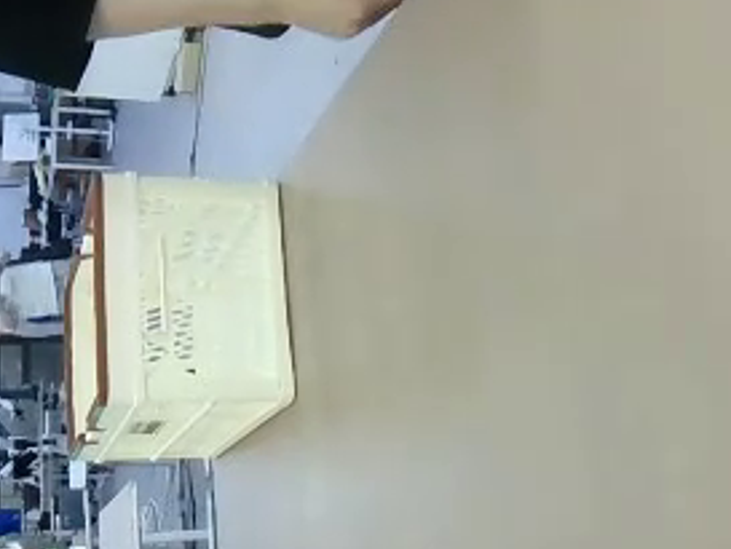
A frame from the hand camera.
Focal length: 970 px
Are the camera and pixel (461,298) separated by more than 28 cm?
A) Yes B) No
A
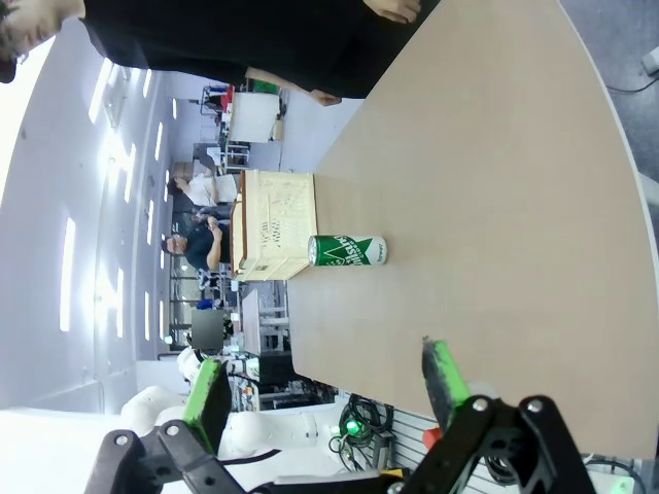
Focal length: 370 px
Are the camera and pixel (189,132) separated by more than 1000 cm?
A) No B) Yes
A
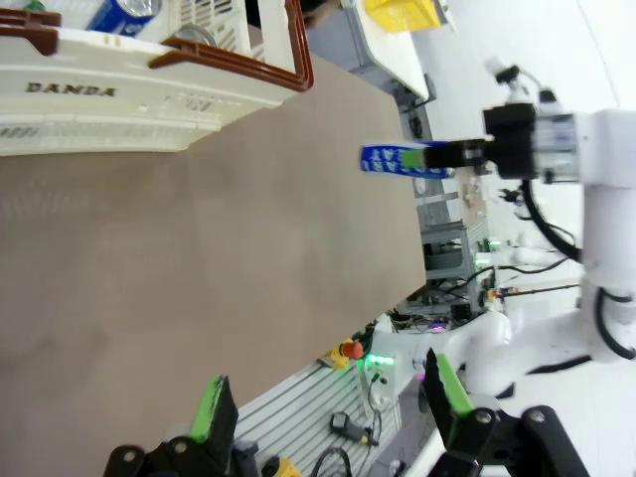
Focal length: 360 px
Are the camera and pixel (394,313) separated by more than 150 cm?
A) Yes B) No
A
